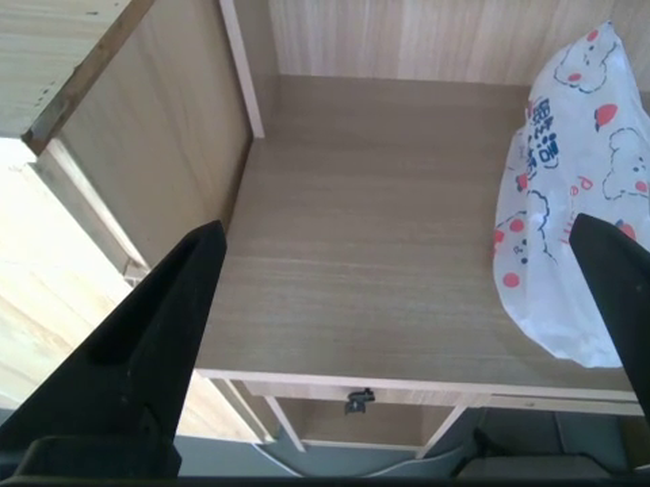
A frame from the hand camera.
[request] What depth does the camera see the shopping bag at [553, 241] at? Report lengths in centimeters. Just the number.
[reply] 43.3
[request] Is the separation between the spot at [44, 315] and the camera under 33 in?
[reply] Yes.
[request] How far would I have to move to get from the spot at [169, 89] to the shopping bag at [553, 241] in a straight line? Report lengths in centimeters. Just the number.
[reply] 38.9
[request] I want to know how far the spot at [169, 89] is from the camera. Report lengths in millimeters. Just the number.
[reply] 411
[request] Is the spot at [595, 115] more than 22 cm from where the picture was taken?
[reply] Yes.
